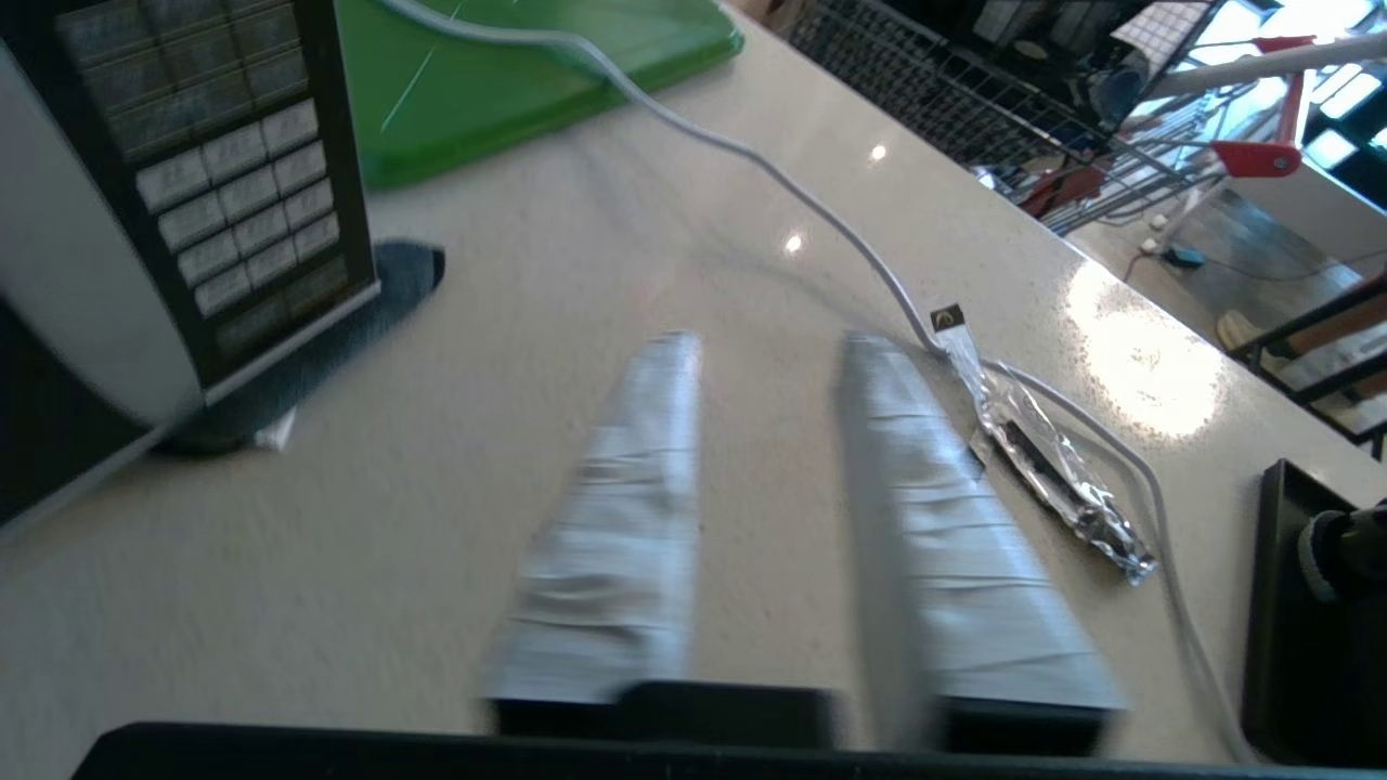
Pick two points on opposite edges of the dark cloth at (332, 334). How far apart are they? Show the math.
Real size ≈ 16.1 cm
Opposite edges: (201, 455), (428, 247)
Size in pixels = √((428 − 201)² + (455 − 247)²) = 308 px
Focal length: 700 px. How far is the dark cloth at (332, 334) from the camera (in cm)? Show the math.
Distance = focal length × real size ÷ size in pixels = 700 × 16.1 ÷ 308 = 36.6 cm
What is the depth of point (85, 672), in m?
0.28
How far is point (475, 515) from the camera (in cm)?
36.0
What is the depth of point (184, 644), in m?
0.30
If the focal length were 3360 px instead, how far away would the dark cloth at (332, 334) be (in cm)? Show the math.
Distance = focal length × real size ÷ size in pixels = 3360 × 16.1 ÷ 308 = 175.6 cm
